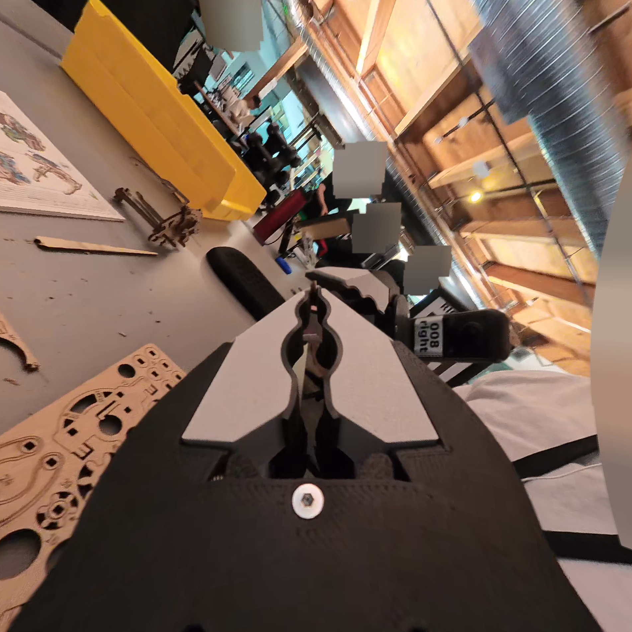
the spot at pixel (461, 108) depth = 390 centimeters
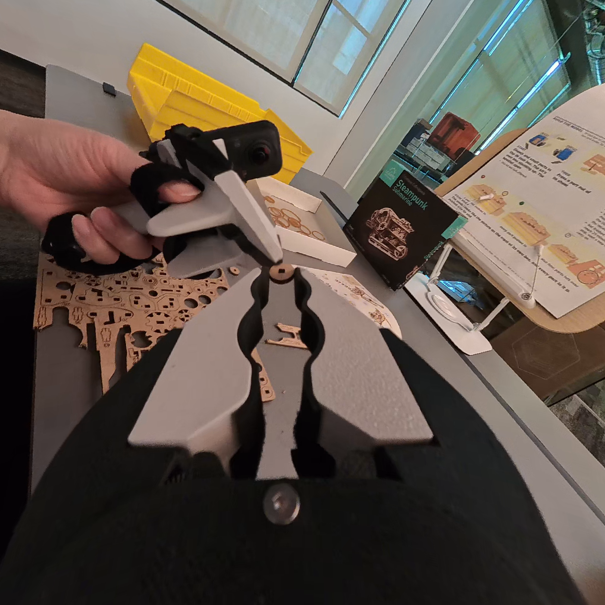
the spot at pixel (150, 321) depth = 24 centimeters
